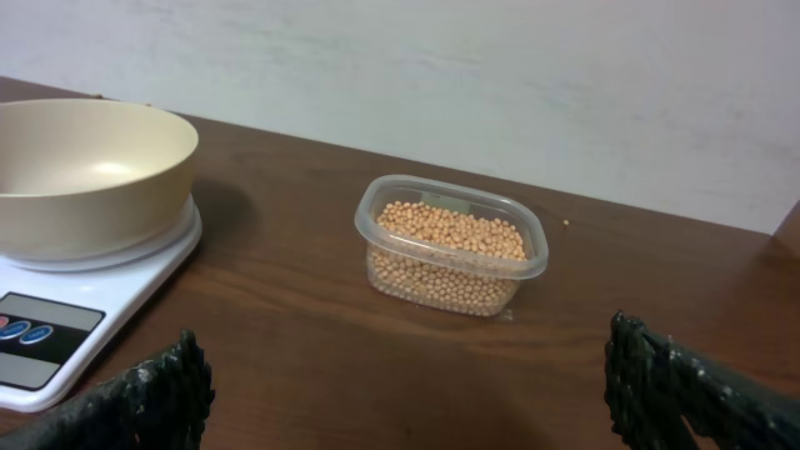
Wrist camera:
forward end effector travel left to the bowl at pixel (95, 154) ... 27.5 centimeters
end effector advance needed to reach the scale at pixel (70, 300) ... 14.8 centimeters
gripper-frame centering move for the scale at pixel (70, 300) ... Left by 21.7 centimeters / down by 8.6 centimeters
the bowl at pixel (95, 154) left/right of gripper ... Left
